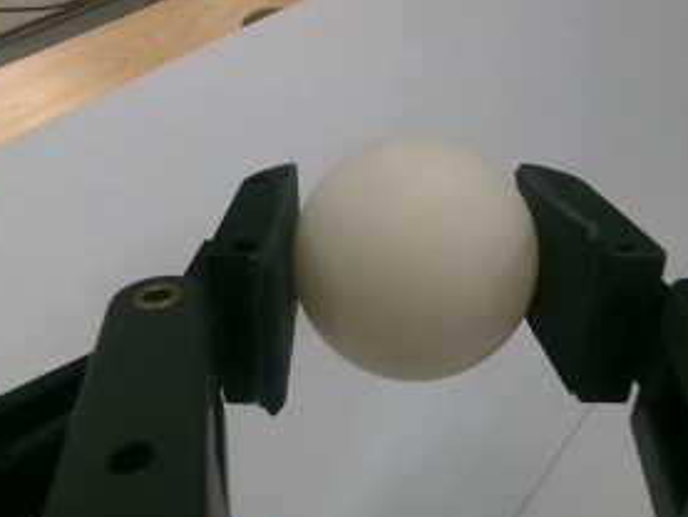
Question: dist the spot at pixel x=192, y=75 to the spot at pixel x=674, y=441? Measure in cm. Round it.
Answer: 33 cm

Question: Which of these is closer to the viewer: the spot at pixel x=50, y=160 or the spot at pixel x=674, y=441?
Answer: The spot at pixel x=674, y=441

Question: Compute the depth of the spot at pixel x=192, y=75 in camera coordinates. Measure in cm. Round it.
Answer: 33 cm

Question: How far is the spot at pixel x=656, y=471 from me, looking through this camera? Measure in cm. Round it.
Answer: 7 cm

Question: The spot at pixel x=378, y=63 — depth? Measure in cm. Round it.
Answer: 35 cm

Question: Give the depth of the spot at pixel x=560, y=406 relative to the camera. Measure in cm. Round it.
Answer: 20 cm

Question: Length of the straight line joining the spot at pixel x=50, y=160 and the spot at pixel x=378, y=63? Measure in cm. Round it.
Answer: 20 cm

